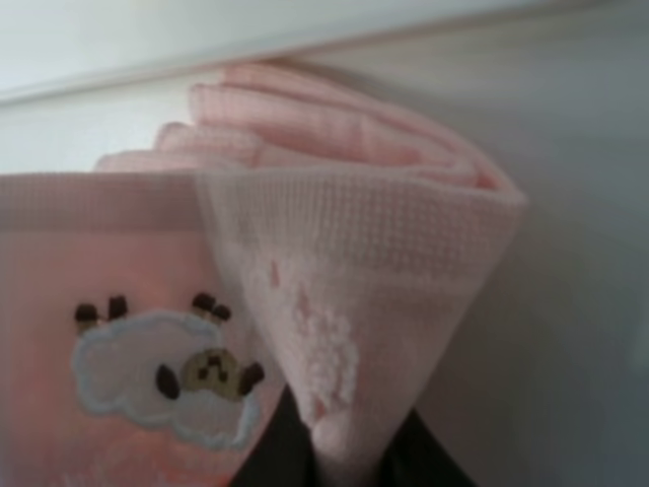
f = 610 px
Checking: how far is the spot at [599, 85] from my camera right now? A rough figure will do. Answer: 0.10 m
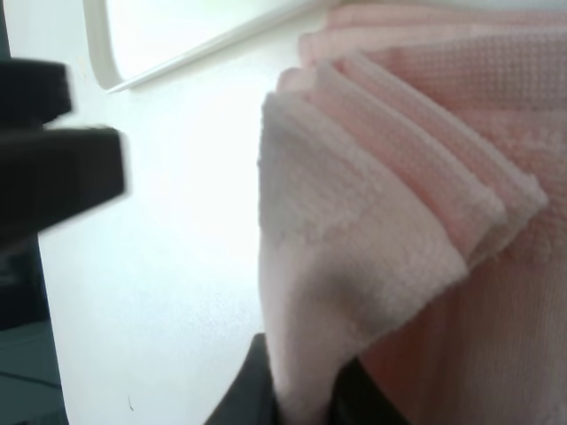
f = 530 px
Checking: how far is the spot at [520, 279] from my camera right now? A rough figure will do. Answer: 0.13 m
